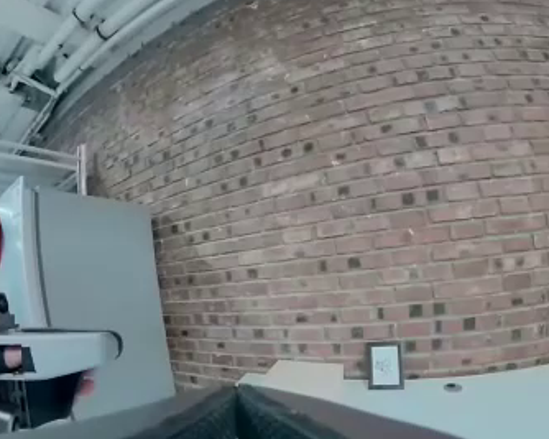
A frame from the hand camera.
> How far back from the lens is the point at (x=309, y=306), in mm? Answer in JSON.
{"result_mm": 824}
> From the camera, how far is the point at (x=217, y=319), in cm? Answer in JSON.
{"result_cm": 93.0}
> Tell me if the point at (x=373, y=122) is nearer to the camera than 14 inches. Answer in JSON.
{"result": false}
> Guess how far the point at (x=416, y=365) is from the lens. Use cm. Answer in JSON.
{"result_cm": 68.7}
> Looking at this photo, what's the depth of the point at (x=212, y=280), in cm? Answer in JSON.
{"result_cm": 95.5}
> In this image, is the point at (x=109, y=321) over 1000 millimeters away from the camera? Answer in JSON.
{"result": false}
